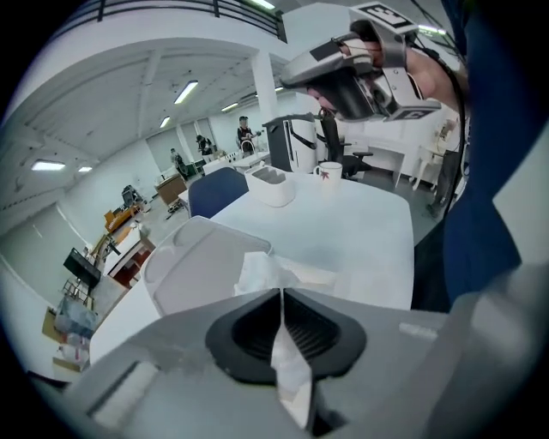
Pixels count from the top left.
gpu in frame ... NO.
pixel of the mug ... (328, 171)
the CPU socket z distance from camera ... Not found.
